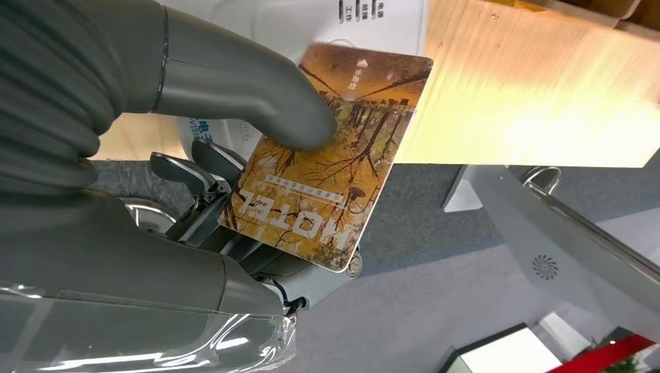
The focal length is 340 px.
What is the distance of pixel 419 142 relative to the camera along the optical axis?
0.839 ft

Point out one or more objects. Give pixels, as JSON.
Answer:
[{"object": "card", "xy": [331, 164]}]
